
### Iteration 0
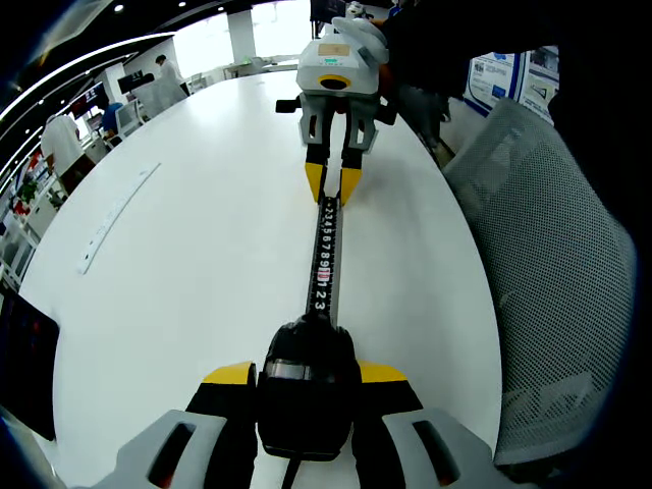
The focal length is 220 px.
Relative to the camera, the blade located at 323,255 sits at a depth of 21.1cm.
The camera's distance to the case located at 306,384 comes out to 7.9cm.
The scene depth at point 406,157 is 33.2cm.

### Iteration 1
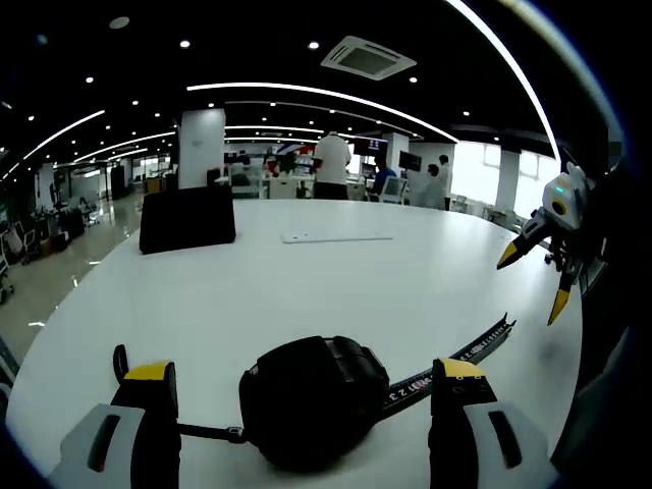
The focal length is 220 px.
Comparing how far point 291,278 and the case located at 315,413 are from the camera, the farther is point 291,278.
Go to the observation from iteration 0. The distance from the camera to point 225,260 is 21.5cm.
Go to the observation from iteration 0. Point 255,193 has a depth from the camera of 27.5cm.
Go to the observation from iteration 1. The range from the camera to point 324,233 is 54.2cm.
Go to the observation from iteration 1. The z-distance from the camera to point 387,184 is 296.6cm.
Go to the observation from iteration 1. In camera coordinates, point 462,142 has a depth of 446.8cm.
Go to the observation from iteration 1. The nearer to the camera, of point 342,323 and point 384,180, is point 342,323.
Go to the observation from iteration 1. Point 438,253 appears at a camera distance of 48.1cm.
